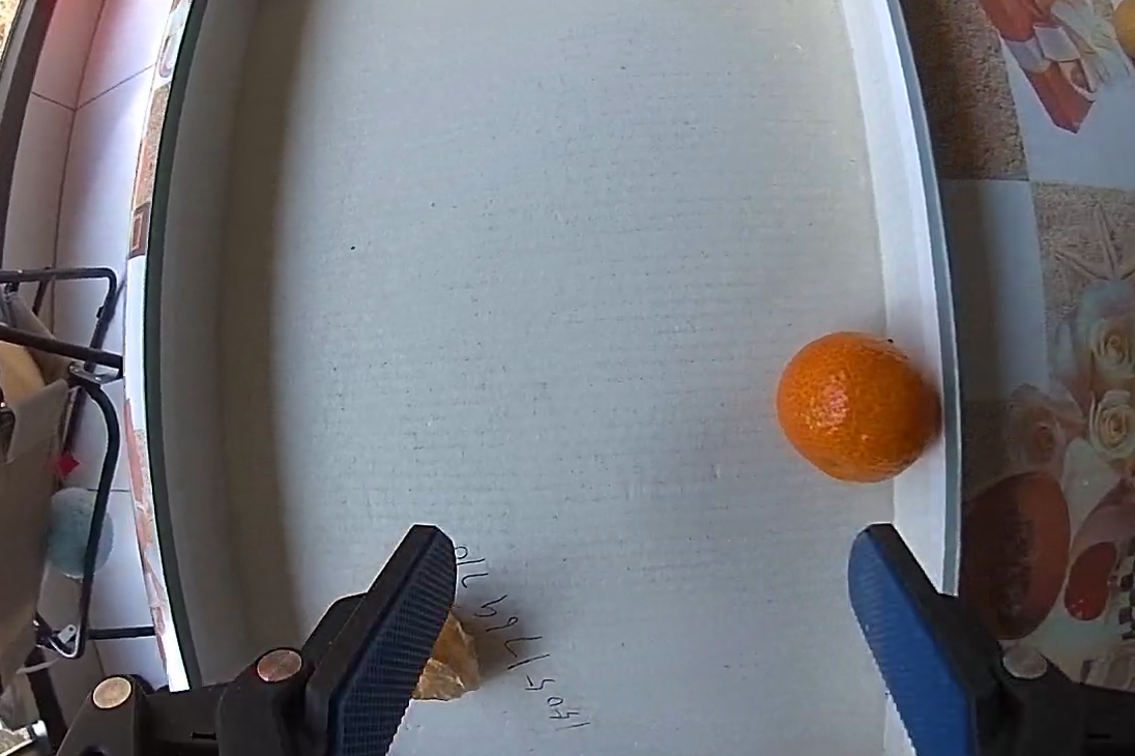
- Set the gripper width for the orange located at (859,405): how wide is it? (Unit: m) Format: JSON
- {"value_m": 0.037}
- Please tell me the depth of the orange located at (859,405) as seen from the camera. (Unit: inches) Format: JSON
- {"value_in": 5.2}
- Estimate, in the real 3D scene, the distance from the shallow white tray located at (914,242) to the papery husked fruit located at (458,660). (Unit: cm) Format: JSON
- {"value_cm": 15.6}
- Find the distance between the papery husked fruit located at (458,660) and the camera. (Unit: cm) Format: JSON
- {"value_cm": 14.6}
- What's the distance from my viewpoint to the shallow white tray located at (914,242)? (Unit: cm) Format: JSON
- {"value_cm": 14.5}
